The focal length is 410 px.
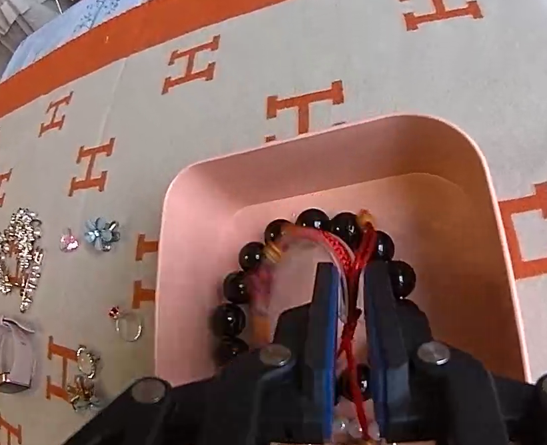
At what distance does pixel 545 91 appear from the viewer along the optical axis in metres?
0.155

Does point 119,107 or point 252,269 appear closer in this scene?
point 252,269

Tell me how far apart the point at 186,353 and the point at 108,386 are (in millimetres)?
90

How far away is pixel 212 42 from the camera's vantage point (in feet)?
0.895

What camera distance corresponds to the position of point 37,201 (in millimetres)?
309

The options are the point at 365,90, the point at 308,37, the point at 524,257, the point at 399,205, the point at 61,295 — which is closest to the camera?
the point at 524,257

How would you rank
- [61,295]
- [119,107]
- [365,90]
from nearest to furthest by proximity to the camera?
[365,90]
[61,295]
[119,107]

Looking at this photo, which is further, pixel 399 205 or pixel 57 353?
pixel 57 353

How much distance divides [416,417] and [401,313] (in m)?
0.032

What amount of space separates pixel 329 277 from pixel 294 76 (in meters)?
0.151

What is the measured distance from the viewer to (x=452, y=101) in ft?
0.578

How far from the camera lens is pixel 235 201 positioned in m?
0.198

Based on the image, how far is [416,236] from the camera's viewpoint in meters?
0.162

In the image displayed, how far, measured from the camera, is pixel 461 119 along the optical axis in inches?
6.74

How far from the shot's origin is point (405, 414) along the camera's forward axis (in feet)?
0.232

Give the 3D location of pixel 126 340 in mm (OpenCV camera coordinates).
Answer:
(-85, 68, 216)

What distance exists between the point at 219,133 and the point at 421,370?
0.623ft

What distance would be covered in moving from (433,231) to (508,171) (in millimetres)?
43

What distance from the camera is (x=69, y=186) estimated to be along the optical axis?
291 millimetres

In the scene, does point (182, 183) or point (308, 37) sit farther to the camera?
point (308, 37)

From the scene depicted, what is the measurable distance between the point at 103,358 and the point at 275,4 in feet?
0.847

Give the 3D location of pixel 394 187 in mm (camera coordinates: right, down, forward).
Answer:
(53, -15, 174)

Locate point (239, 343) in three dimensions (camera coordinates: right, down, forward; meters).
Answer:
(-0.016, 0.053, 0.173)
